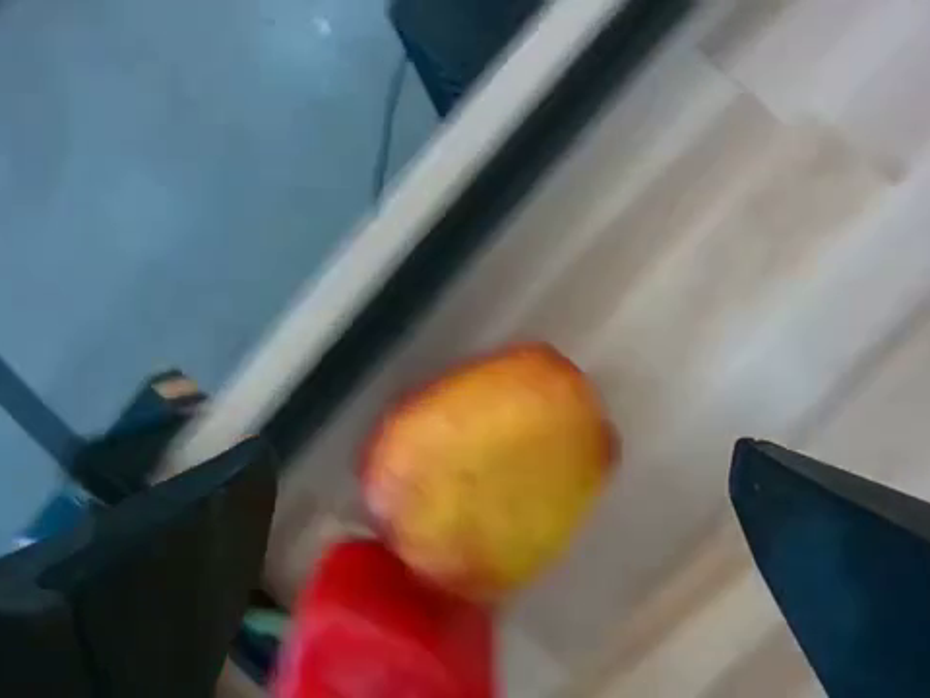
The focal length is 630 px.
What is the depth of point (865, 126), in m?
0.221
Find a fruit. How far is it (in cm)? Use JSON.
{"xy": [491, 452], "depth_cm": 18.0}
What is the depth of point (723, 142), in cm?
22.8
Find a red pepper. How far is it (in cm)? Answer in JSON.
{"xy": [392, 640], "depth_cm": 19.7}
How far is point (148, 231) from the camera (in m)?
1.166
